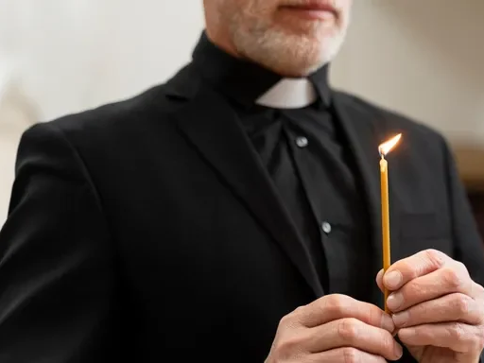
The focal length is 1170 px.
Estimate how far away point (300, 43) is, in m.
1.409
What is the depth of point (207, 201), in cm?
136.2
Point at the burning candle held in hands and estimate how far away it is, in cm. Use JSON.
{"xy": [386, 201], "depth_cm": 114.8}
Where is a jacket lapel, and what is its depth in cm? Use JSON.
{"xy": [238, 165], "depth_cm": 137.5}
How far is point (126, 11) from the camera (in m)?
1.867
